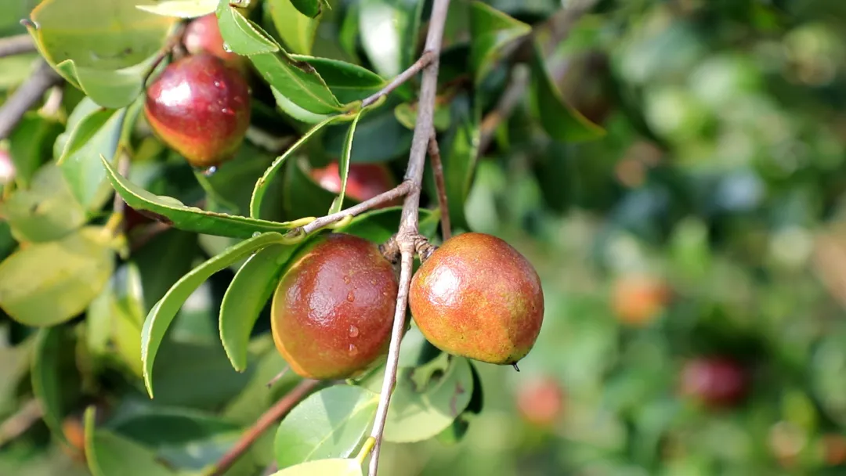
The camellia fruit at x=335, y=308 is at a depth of 29.2 cm.
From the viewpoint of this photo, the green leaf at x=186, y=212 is 27.7 cm away.
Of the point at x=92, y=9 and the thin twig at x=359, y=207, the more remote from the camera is the point at x=92, y=9.
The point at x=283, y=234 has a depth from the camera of 29.0 cm.
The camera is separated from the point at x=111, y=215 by 38.8 cm.
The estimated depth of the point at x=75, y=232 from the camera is 38.6 cm.
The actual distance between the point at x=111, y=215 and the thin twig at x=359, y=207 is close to 13.1 cm.
